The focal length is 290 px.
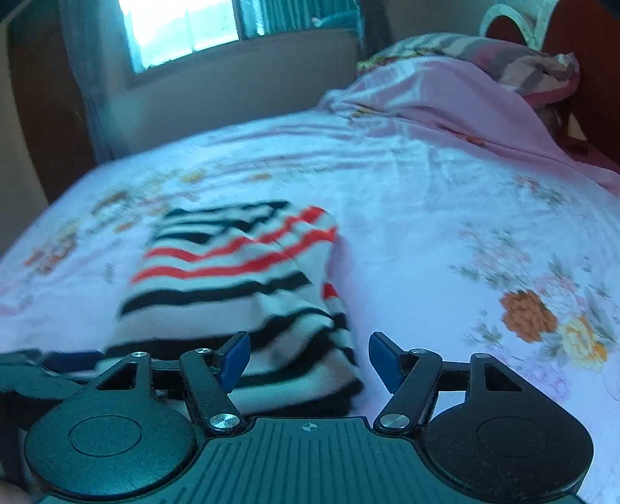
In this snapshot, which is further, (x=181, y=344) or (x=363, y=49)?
(x=363, y=49)

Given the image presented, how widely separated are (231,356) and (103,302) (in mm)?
309

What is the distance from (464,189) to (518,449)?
1.424 ft

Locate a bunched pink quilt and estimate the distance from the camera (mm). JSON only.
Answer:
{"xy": [445, 89], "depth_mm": 526}

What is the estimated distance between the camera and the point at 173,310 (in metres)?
0.214

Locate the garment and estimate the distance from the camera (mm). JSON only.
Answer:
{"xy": [232, 282], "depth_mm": 236}

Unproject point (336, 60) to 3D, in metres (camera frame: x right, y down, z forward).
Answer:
(0.176, -1.312, 1.489)

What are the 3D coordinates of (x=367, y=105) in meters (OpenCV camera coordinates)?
(0.168, -0.461, 0.721)

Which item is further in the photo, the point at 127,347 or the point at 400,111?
the point at 400,111

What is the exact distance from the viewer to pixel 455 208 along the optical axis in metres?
0.353

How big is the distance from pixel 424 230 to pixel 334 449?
0.315 meters

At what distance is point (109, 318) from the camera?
0.915ft

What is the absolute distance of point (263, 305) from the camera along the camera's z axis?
210mm

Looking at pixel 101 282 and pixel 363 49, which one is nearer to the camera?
pixel 101 282

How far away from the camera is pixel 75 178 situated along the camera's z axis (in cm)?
173.9

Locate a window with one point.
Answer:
(181, 30)

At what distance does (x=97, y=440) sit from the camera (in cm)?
4.0

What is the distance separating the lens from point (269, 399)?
159 mm

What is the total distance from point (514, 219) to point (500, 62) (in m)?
0.514

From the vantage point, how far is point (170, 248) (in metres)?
0.286
